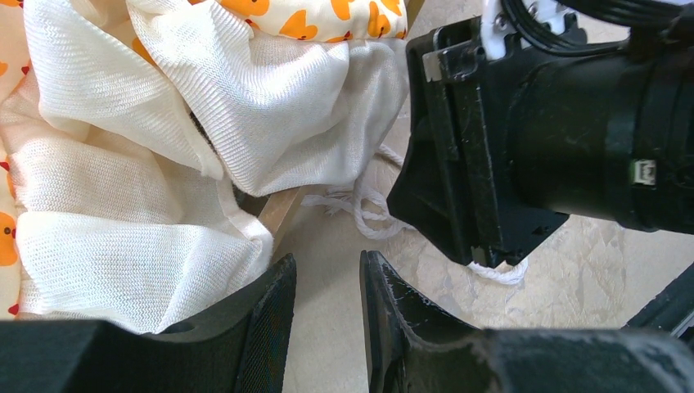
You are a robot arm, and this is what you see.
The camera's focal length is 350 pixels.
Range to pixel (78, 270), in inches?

roughly 4.0in

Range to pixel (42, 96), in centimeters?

roughly 8.8cm

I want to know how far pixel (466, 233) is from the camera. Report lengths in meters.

roughly 0.151m

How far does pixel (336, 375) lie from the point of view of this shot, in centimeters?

roughly 22.0cm

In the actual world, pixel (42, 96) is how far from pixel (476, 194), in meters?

roughly 0.136m

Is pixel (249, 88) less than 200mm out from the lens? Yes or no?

yes

